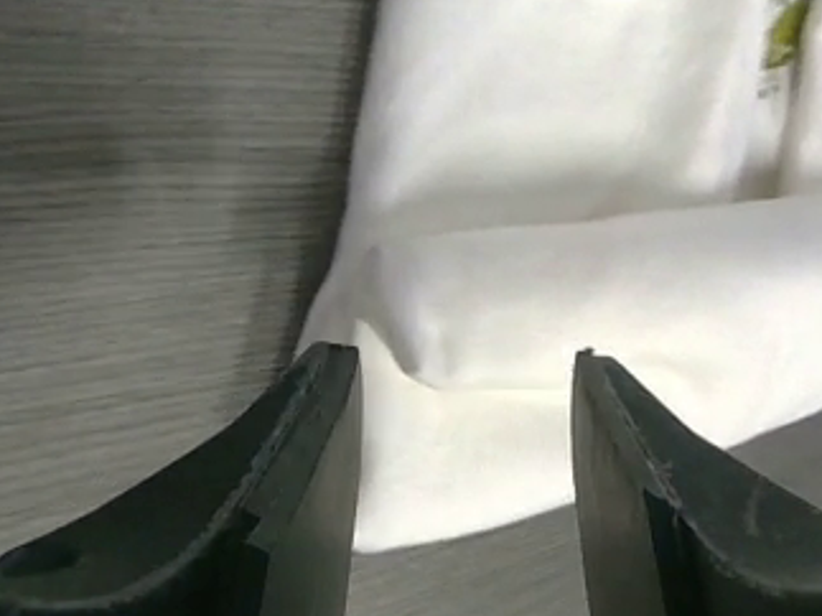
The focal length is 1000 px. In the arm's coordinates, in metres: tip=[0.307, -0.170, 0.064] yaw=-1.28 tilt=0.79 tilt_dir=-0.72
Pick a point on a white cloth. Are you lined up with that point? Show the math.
White cloth: pixel (571, 138)
Going straight down, the gripper lands at: (271, 237)
Gap right in the image ≈ 0.068 m
Gap up in the image ≈ 0.006 m
Image right, in the arm's axes = (cos(yaw), sin(yaw)) = (cos(-1.28), sin(-1.28)) = (0.287, -0.958)
Image up, in the arm's axes = (-sin(yaw), cos(yaw)) = (0.958, 0.287)
Move = gap right × image right + gap up × image up = 0.068 × (0.287, -0.958) + 0.006 × (0.958, 0.287) = (0.025, -0.063) m
Target = tip + move = (0.307, -0.170) + (0.025, -0.063) = (0.332, -0.233) m
Length of the move = √(0.025² + (-0.063)²) = 0.068 m
Lined up (within 0.02 m)? 0.068 ≥ 0.02, so no
